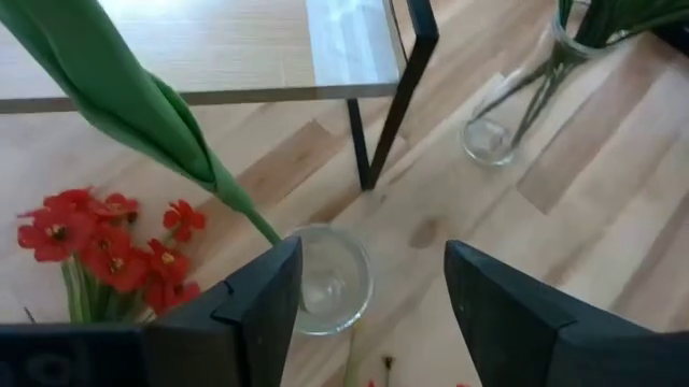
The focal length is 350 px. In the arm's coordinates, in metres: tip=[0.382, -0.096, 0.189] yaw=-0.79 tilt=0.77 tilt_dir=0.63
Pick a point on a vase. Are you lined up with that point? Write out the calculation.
Vase: at (558, 52)
Spot straight below the gripper: (328, 311)
Error right in the picture ≈ 0.136 m
Error up in the picture ≈ 0.152 m
Picture right, in the arm's axes = (cos(yaw), sin(yaw)) = (cos(-0.79), sin(-0.79)) = (0.704, -0.710)
Picture up, in the arm's axes = (-sin(yaw), cos(yaw)) = (0.710, 0.704)
Move = error right · picture right + error up · picture up = 0.136 · (0.704, -0.710) + 0.152 · (0.710, 0.704) = (0.204, 0.010) m
New position = tip + move = (0.382, -0.096) + (0.204, 0.010) = (0.586, -0.086) m
Length of the move = √(0.204² + 0.010²) = 0.204 m
Lined up (within 0.02 m)? 0.204 ≥ 0.02, so no
